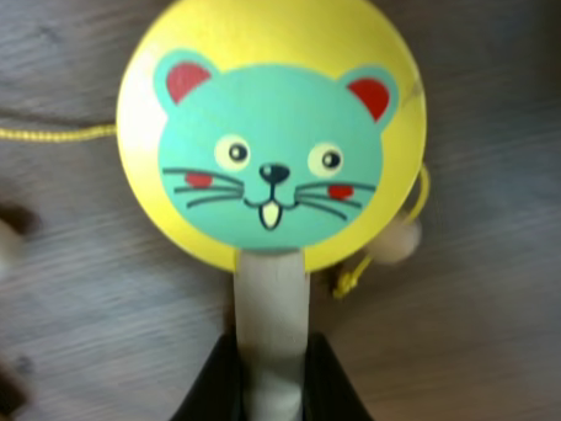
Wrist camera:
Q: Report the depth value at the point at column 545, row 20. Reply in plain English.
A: I'd estimate 7.1 centimetres.
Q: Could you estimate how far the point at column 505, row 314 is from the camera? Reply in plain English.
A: The point at column 505, row 314 sits about 10.5 centimetres away.
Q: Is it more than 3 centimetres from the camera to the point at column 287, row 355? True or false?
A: True.
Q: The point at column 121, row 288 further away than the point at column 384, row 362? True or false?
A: False.
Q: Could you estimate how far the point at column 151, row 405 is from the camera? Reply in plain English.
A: 10.7 centimetres from the camera.
